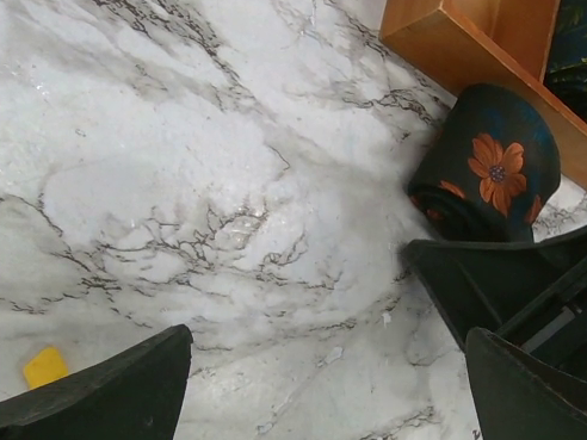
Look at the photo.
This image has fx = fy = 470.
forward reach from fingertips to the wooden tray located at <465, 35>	0.17m
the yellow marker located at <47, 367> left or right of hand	Left
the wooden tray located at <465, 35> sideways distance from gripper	0.07m to the right
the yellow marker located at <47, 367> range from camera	0.18m
